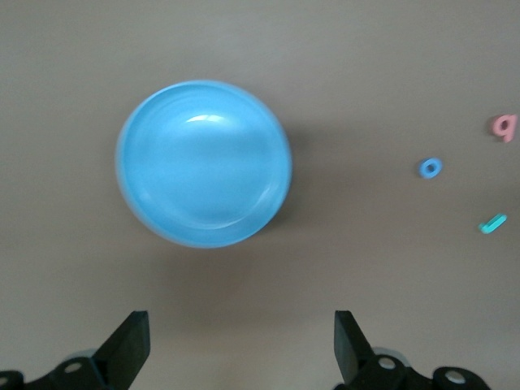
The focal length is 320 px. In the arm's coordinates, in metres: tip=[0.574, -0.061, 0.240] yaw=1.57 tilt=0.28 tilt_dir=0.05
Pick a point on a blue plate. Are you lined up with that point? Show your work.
Blue plate: pixel (204, 162)
Going straight down, the gripper lands at: (250, 178)
Offset right in the picture ≈ -0.056 m
Offset up in the picture ≈ 0.021 m
Picture right, in the arm's axes = (cos(yaw), sin(yaw)) = (cos(1.57), sin(1.57)) = (0.001, 1.000)
Picture up, in the arm's axes = (-sin(yaw), cos(yaw)) = (-1.000, 0.001)
Move = offset right × picture right + offset up × picture up = -0.056 × (0.001, 1.000) + 0.021 × (-1.000, 0.001) = (-0.021, -0.056) m
New position = tip + move = (0.574, -0.061) + (-0.021, -0.056) = (0.553, -0.117) m
Length of the move = √((-0.021)² + (-0.056)²) = 0.060 m
Lined up (within 0.02 m)? 0.060 ≥ 0.02, so no
